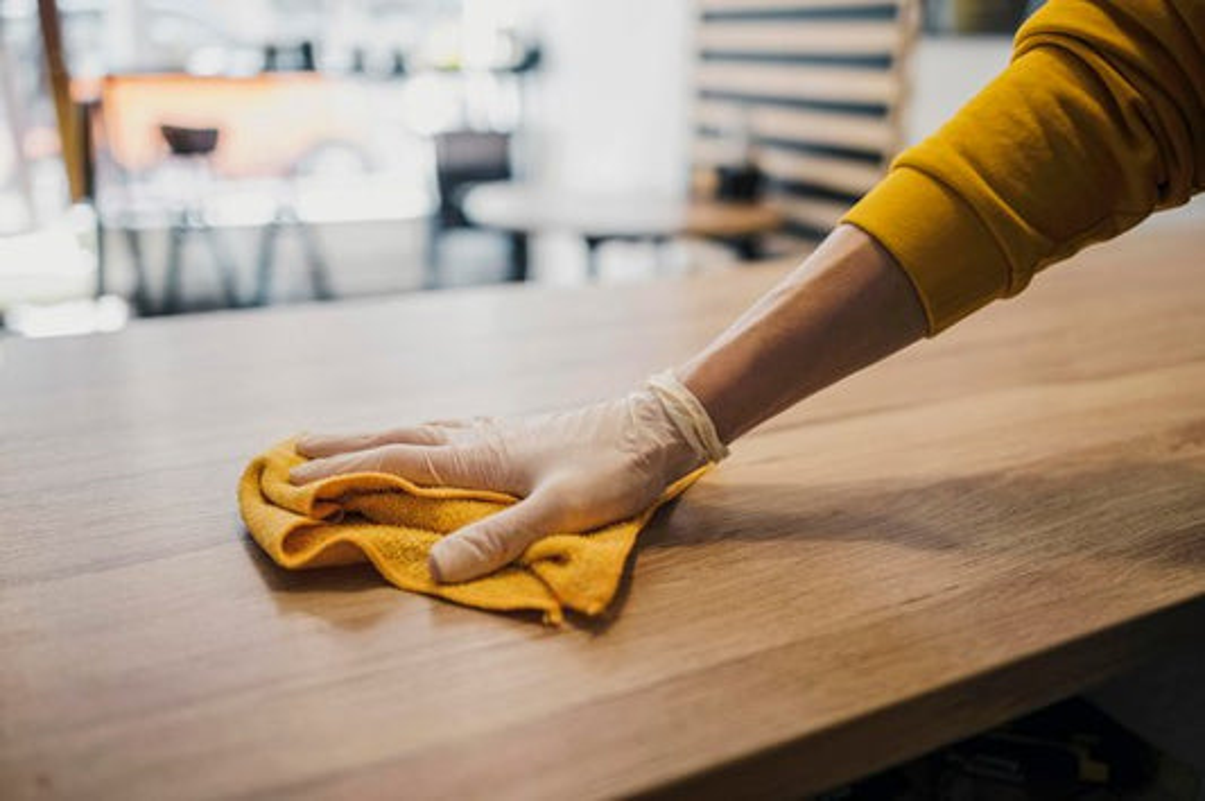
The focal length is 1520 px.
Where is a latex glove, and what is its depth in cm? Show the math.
Pixel: (534, 469)
Opposite edges: (295, 483), (720, 446)
Apparent size = sqrt((720 - 295)^2 + (483 - 446)^2) = 427 px
Actual size ≈ 22.7 cm
Depth = focal length * actual size / apparent size = 1520 * 22.7 / 427 = 80.8 cm
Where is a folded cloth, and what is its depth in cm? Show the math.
Pixel: (417, 526)
Opposite edges: (240, 503), (620, 571)
Apparent size = sqrt((620 - 240)^2 + (571 - 503)^2) = 386 px
Actual size ≈ 19.4 cm
Depth = focal length * actual size / apparent size = 1520 * 19.4 / 386 = 76.4 cm
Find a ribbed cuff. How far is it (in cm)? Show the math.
Pixel: (934, 245)
Opposite edges: (880, 184), (986, 304)
Apparent size = sqrt((986 - 880)^2 + (304 - 184)^2) = 160 px
Actual size ≈ 8.3 cm
Depth = focal length * actual size / apparent size = 1520 * 8.3 / 160 = 78.9 cm
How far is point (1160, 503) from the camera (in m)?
0.852
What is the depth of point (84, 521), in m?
0.799
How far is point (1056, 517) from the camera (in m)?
0.831
